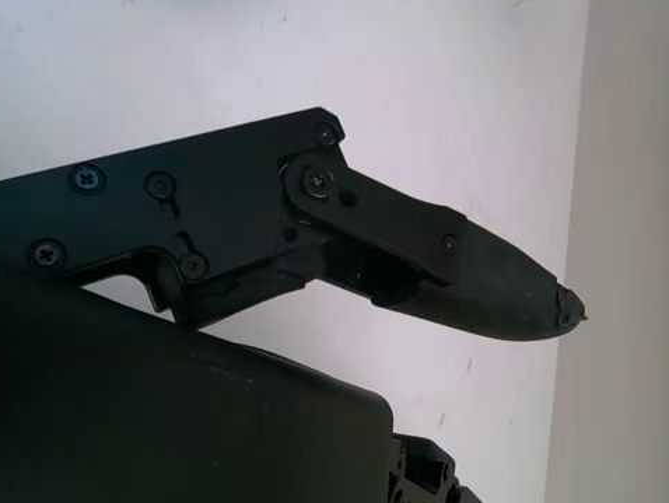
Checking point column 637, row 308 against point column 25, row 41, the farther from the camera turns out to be point column 637, row 308.
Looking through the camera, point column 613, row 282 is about 55 centimeters away.
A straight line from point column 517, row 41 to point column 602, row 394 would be 34 centimeters long.
